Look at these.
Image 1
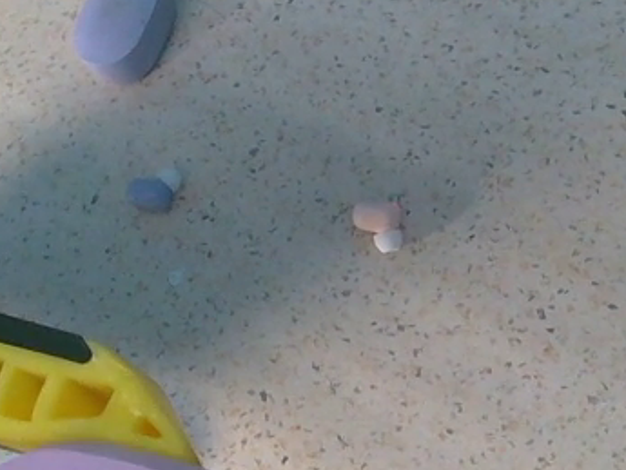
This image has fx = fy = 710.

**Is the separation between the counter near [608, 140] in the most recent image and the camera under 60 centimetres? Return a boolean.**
true

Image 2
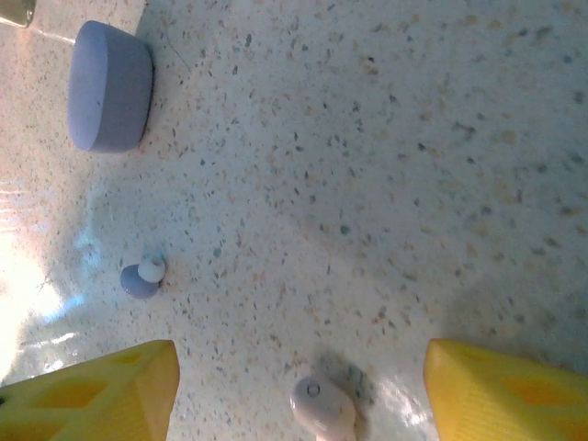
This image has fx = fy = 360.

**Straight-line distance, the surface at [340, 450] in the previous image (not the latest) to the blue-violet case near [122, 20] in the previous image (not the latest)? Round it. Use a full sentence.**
distance from the surface at [340, 450] in the previous image (not the latest) to the blue-violet case near [122, 20] in the previous image (not the latest) is roughly 23 centimetres

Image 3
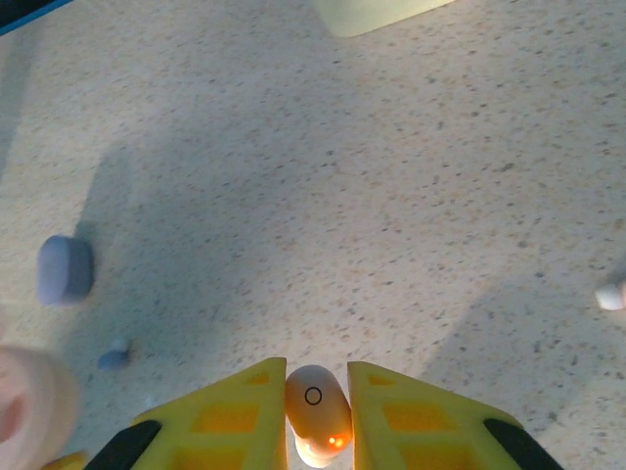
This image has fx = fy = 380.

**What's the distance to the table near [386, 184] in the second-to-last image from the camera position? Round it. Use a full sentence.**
The camera sees the table near [386, 184] in the second-to-last image at a depth of 10 centimetres.

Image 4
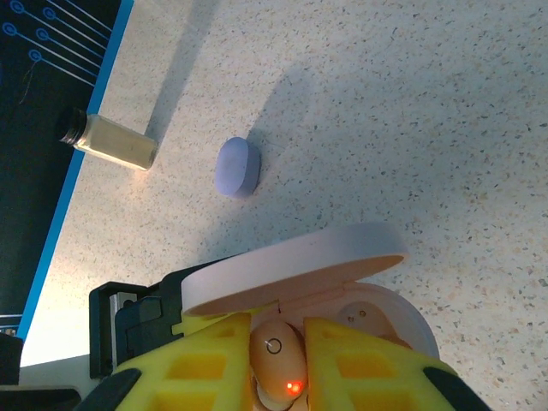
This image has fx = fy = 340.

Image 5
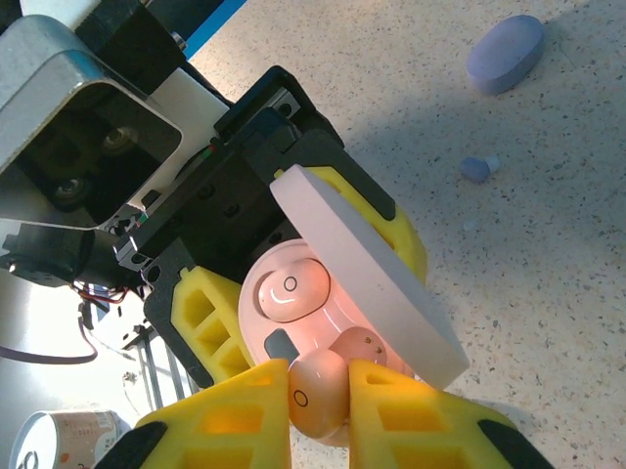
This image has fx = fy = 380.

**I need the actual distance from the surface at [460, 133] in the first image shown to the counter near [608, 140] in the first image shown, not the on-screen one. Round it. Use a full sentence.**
The vector from the surface at [460, 133] in the first image shown to the counter near [608, 140] in the first image shown has a length of 6 centimetres.

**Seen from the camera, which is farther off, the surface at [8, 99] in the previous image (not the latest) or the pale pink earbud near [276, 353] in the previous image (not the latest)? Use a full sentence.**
Depth comparison of the surface at [8, 99] in the previous image (not the latest) and the pale pink earbud near [276, 353] in the previous image (not the latest): the farther is the surface at [8, 99] in the previous image (not the latest).

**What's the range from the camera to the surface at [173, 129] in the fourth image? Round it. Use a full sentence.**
The surface at [173, 129] in the fourth image has a depth from the camera of 43 centimetres.

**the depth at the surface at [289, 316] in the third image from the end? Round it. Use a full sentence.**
Seen from the camera, the surface at [289, 316] in the third image from the end lies at a depth of 25 centimetres.

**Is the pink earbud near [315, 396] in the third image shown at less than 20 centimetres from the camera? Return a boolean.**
true

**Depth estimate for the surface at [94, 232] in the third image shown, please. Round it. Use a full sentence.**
Looking through the camera, the surface at [94, 232] in the third image shown is about 34 centimetres away.

